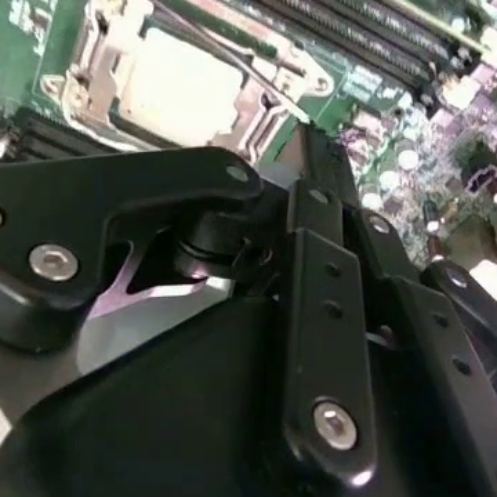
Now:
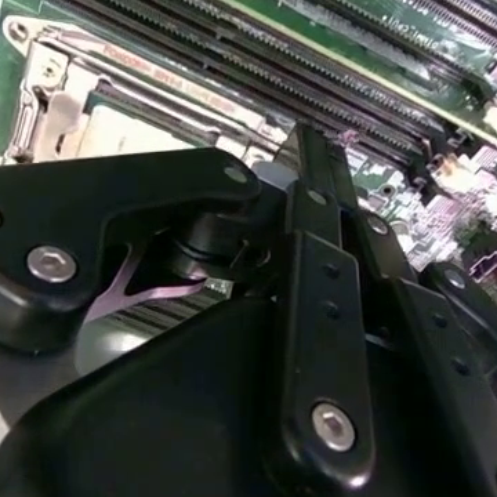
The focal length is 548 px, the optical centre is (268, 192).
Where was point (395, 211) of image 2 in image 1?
[404, 132]
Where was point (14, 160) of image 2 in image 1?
[73, 81]
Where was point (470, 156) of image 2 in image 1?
[469, 75]
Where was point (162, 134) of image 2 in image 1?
[204, 55]
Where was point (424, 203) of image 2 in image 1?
[428, 118]
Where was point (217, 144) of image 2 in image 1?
[252, 63]
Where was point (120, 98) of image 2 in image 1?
[171, 24]
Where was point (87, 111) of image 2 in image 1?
[142, 34]
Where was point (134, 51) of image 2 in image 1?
out of view
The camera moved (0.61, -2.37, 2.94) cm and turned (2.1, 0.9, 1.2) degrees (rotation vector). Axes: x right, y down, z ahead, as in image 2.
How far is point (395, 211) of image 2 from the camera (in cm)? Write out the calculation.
In image 1: (404, 132)
Lens distortion: small
Corrected for the turn = (404, 132) rotated by (-2.1, -0.9, -1.2) degrees = (393, 150)
Disparity in y = 150 - 211 = -61 px
Pixels from centre = 150 - 192 = -42 px
Depth = (focal length * move down - pixels from centre * move ahead) / disparity = (548 * (-2.37) - (-42) * 2.94) / (-61) = (-1298.76 - (-123.48)) / (-61) = -1175.28 / (-61) = 19.3 cm
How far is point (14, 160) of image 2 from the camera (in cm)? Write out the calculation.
In image 1: (73, 81)
Lens distortion: small
Corrected for the turn = (73, 81) rotated by (-2.1, -0.9, -1.2) degrees = (62, 105)
Disparity in y = 105 - 160 = -55 px
Pixels from centre = 105 - 192 = -87 px
Depth = (focal length * move down - pixels from centre * move ahead) / disparity = (548 * (-2.37) - (-87) * 2.94) / (-55) = (-1298.76 - (-255.78)) / (-55) = -1042.98 / (-55) = 19.0 cm
